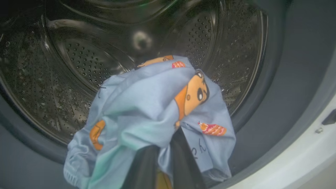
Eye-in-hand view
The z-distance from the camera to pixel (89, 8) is 12.4 in.
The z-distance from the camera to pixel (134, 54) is 15.7 in.
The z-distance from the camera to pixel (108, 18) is 13.2 in.
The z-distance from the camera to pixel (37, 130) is 6.2 in.
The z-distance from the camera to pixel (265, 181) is 8.3 in.
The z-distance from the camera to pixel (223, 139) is 4.2 in.
